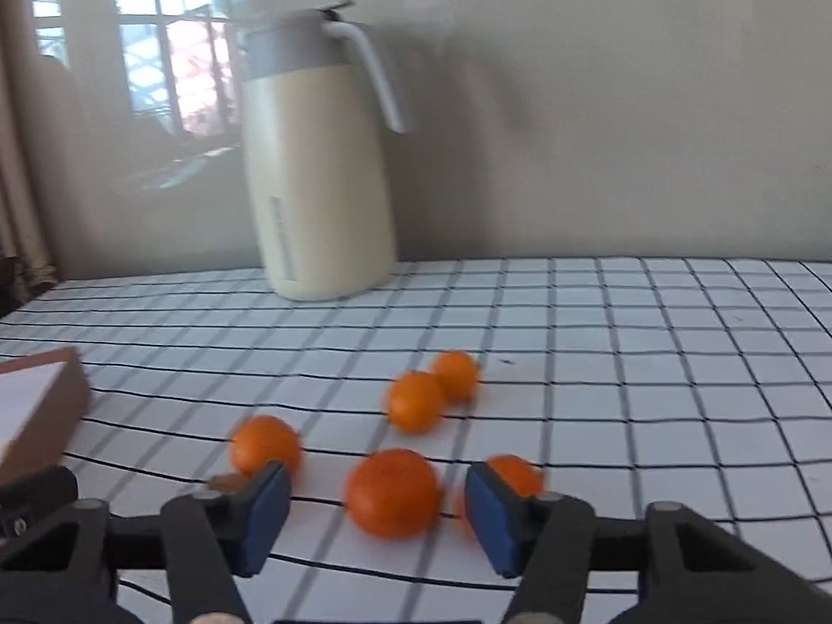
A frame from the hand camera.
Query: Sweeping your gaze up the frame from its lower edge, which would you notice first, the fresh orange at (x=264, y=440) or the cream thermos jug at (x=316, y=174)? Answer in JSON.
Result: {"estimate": "the fresh orange"}
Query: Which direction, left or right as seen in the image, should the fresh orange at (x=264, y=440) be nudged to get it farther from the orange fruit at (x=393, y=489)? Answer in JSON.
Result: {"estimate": "left"}
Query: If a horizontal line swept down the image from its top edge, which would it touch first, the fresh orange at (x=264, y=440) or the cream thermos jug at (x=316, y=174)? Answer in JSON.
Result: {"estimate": "the cream thermos jug"}
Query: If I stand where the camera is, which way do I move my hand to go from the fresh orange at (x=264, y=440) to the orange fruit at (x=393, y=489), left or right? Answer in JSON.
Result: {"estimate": "right"}
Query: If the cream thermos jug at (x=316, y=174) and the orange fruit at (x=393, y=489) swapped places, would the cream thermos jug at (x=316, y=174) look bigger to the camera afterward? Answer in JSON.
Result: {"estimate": "yes"}
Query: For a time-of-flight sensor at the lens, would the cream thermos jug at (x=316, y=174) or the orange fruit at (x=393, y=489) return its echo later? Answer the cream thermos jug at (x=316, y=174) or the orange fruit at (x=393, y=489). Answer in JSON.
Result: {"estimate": "the cream thermos jug"}
